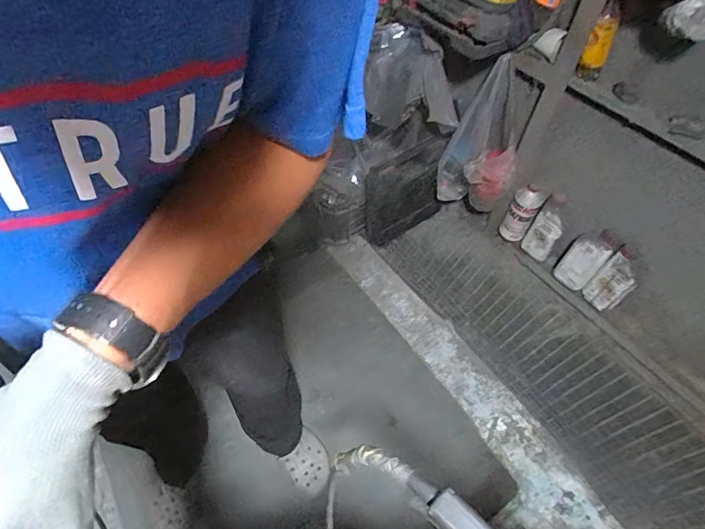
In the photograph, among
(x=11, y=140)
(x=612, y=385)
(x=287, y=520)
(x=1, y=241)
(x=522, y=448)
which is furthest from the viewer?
(x=612, y=385)

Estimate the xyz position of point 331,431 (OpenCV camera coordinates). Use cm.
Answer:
(-5.6, 43.9, 116.8)

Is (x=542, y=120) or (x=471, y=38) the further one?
(x=542, y=120)

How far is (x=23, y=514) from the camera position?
189 millimetres

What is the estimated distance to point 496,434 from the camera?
1.167 metres

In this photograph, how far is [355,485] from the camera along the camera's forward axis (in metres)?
1.033

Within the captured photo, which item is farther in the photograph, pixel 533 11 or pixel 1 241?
pixel 533 11

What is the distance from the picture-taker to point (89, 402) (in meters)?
0.227

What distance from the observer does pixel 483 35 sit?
3.295 feet

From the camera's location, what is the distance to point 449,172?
1.332 metres

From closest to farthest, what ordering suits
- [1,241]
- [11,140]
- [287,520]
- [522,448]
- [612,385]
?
[11,140], [1,241], [287,520], [522,448], [612,385]

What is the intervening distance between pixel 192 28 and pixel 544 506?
1221 millimetres

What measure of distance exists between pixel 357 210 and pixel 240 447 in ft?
2.515

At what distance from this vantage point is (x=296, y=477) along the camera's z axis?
1040mm

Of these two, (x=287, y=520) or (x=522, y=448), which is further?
(x=522, y=448)

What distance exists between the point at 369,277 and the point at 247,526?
0.752 m

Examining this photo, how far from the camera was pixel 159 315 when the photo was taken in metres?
0.255

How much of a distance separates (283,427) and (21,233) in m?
0.933

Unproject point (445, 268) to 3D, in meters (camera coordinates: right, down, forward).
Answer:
(0.298, 0.013, 1.456)

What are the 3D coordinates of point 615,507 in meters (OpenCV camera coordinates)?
(0.610, 0.568, 1.074)

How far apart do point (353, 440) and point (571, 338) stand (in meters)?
0.726

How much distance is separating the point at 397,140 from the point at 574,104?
515mm

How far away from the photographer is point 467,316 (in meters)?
1.370
